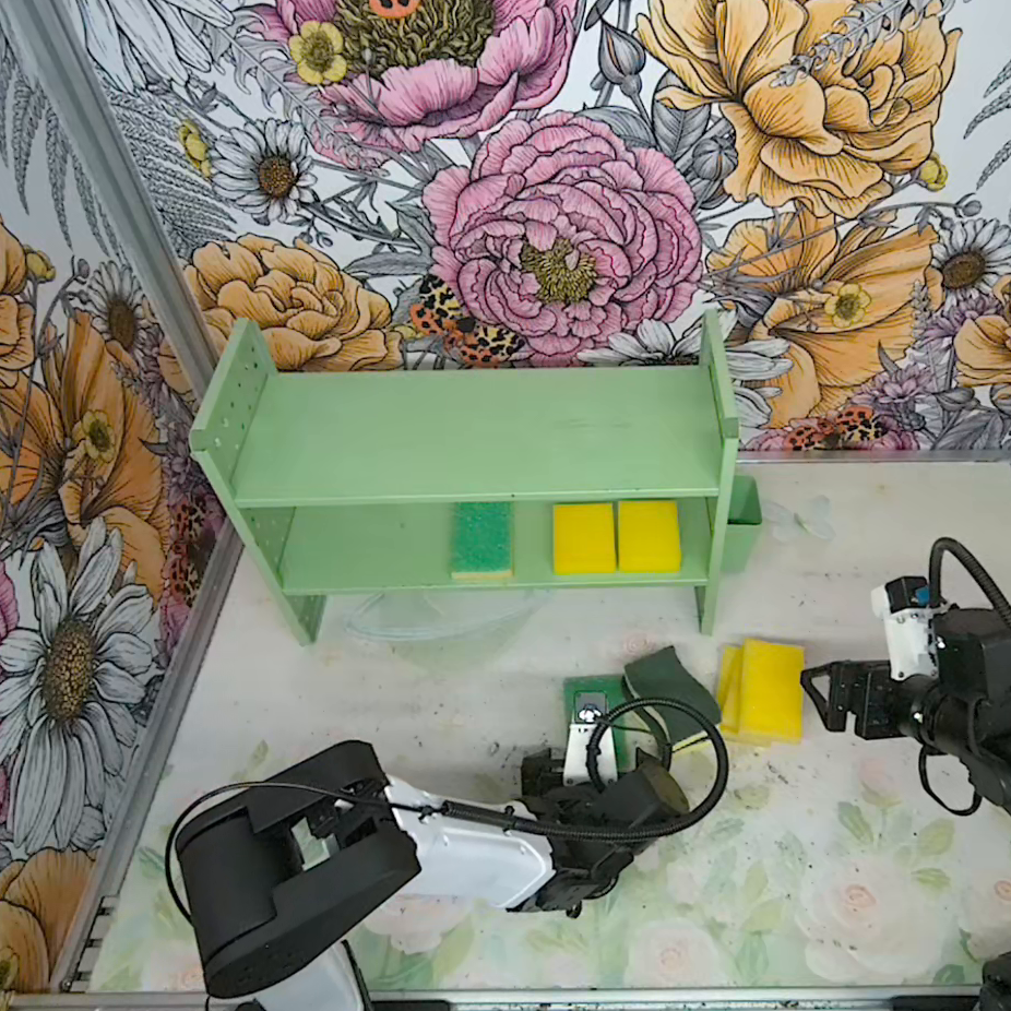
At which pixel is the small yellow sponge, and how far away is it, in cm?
(583, 534), 95.1 cm
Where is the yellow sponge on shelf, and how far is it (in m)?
(649, 530), 0.956 m
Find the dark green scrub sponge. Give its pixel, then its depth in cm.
(662, 668), 96.2 cm
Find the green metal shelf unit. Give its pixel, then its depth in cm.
(325, 509), 101.3 cm
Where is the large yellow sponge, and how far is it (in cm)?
(761, 704), 91.6 cm
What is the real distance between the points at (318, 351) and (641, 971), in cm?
87.3
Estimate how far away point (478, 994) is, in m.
0.787
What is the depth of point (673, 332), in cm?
112.2
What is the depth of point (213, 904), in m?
0.455
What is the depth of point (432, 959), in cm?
80.3
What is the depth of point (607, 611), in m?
1.071
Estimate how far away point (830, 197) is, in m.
0.984
